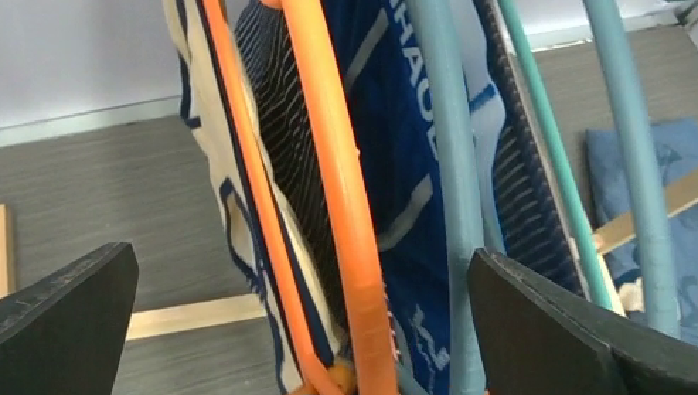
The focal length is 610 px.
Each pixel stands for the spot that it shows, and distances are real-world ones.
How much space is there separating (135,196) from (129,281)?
49.6 cm

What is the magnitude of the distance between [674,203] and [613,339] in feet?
1.72

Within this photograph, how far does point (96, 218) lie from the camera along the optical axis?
0.59m

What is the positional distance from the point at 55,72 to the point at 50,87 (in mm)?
24

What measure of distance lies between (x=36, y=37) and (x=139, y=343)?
0.951 feet

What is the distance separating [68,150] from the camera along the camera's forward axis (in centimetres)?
61.2

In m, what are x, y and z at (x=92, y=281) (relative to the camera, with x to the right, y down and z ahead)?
(-0.050, 0.016, 0.116)

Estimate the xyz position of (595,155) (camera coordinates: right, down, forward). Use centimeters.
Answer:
(28.5, -5.0, 73.2)

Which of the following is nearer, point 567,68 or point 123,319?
point 123,319

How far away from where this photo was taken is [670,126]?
0.77 m

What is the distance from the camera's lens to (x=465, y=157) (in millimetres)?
148

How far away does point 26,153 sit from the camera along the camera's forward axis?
0.60 meters

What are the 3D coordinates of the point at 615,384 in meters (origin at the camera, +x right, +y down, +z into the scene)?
(0.035, 0.024, 0.082)

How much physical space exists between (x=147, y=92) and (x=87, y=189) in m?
0.12

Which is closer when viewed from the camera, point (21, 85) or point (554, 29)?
point (21, 85)

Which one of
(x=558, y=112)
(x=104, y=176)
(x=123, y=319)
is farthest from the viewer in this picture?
(x=558, y=112)

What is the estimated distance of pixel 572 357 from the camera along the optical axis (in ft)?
0.31

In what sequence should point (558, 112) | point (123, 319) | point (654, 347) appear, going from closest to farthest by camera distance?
point (654, 347), point (123, 319), point (558, 112)

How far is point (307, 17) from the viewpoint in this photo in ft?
0.48

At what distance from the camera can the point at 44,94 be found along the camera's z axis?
58.9cm

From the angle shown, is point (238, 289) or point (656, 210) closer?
point (656, 210)

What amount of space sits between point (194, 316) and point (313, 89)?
451 millimetres

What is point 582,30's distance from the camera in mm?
843
